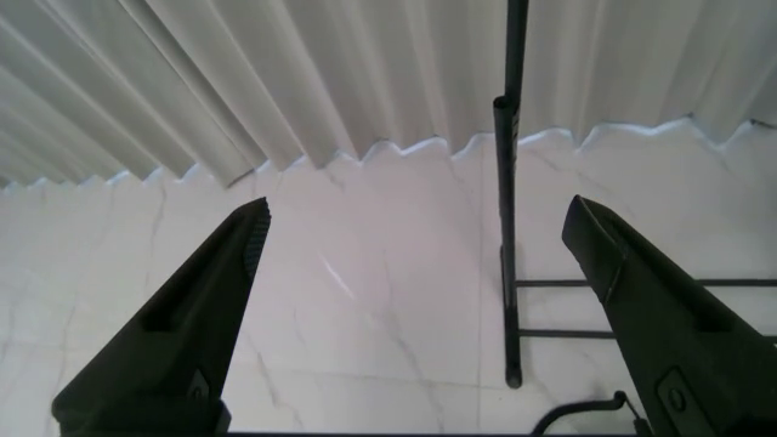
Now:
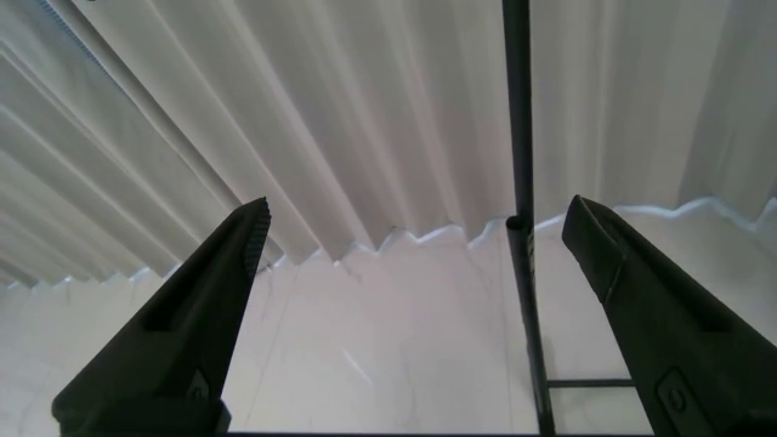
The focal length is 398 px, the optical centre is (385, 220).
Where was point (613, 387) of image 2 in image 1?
[576, 287]
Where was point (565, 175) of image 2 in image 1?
[553, 89]
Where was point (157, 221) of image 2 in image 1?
[134, 121]
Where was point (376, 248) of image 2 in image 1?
[360, 157]
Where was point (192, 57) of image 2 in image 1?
out of view
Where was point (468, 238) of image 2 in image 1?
[451, 151]
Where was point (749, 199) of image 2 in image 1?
[724, 122]
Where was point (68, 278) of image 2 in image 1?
[42, 179]
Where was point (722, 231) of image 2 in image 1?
[694, 152]
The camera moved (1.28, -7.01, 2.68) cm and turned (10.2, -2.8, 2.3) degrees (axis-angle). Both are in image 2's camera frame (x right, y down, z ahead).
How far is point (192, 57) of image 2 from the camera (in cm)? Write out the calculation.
In image 1: out of view, so can't triangulate
Depth by eye ≈ 100.3 cm
